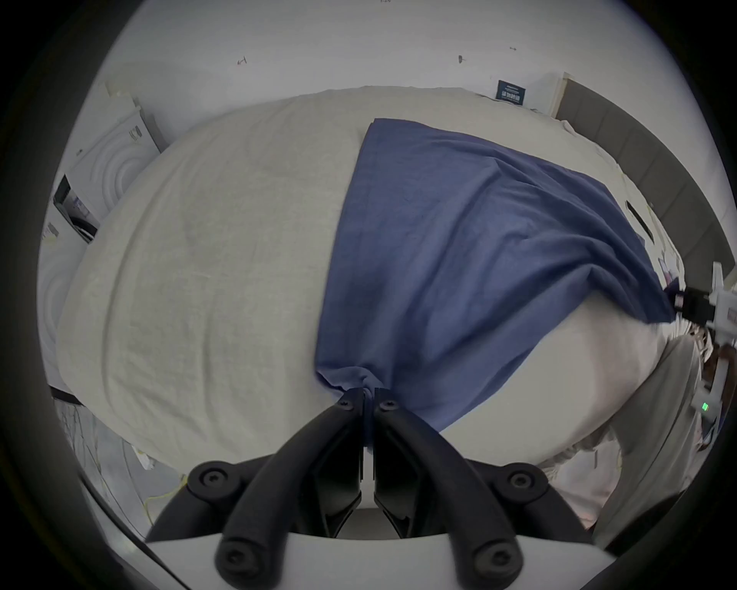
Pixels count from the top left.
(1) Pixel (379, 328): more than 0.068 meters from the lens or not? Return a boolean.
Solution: true
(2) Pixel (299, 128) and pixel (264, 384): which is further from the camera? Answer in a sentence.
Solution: Measured from the camera, the farther of pixel (299, 128) and pixel (264, 384) is pixel (299, 128).
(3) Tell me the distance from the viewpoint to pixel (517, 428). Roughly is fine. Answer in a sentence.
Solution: Pixel (517, 428) lies at roughly 0.14 meters from the camera.
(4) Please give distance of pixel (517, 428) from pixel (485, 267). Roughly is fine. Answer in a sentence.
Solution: Pixel (517, 428) and pixel (485, 267) sit about 0.15 meters from each other.
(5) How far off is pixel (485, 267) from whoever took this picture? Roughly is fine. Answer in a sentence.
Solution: Pixel (485, 267) is at a depth of 0.18 meters.
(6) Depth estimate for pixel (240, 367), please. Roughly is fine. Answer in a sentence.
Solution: From the viewpoint of this photo, pixel (240, 367) is 0.16 meters away.
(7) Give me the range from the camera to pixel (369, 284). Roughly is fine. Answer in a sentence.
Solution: The photo places pixel (369, 284) at a depth of 0.18 meters.
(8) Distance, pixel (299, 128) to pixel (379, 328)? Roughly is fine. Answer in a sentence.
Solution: The distance separating pixel (299, 128) and pixel (379, 328) is roughly 0.46 meters.
